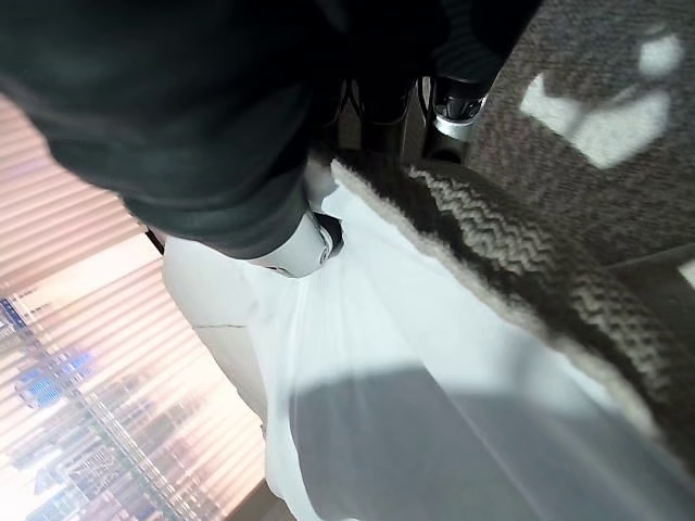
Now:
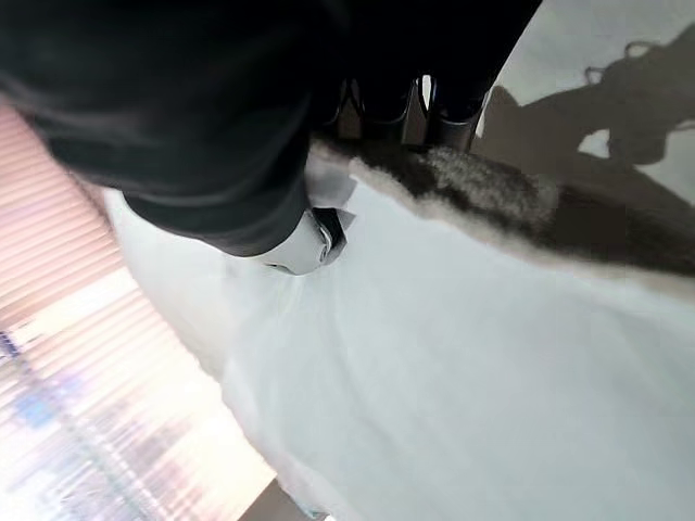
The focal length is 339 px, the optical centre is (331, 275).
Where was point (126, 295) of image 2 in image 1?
[133, 272]
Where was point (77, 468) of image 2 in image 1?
[86, 443]
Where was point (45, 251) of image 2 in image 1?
[50, 214]
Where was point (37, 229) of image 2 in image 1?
[41, 189]
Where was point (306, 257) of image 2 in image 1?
moved
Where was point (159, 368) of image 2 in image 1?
[169, 348]
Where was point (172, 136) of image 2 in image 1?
on the gripper
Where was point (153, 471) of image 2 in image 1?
[162, 450]
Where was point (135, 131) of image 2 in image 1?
on the gripper
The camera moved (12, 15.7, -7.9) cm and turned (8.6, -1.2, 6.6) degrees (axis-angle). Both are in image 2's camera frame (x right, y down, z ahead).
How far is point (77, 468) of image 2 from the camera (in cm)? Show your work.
In image 1: (86, 443)
Lens distortion: small
Without the rotation = (86, 443) rotated by (-8.6, 1.2, -6.6) degrees = (99, 539)
Parallax in y = 539 - 468 = 71 px
Pixels from centre = 539 - 275 = 264 px
Depth = (focal length * move down - pixels from centre * move ahead) / parallax = (339 * 15.7 - 264 * (-7.9)) / 71 = (5322.3 - (-2085.6)) / 71 = 7407.9 / 71 = 104.3 cm
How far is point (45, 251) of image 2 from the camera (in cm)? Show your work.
In image 1: (50, 214)
Lens distortion: small
Without the rotation = (50, 214) rotated by (-8.6, 1.2, -6.6) degrees = (62, 297)
Parallax in y = 297 - 251 = 46 px
Pixels from centre = 297 - 275 = 22 px
Depth = (focal length * move down - pixels from centre * move ahead) / parallax = (339 * 15.7 - 22 * (-7.9)) / 46 = (5322.3 - (-173.8)) / 46 = 5496.1 / 46 = 119.5 cm
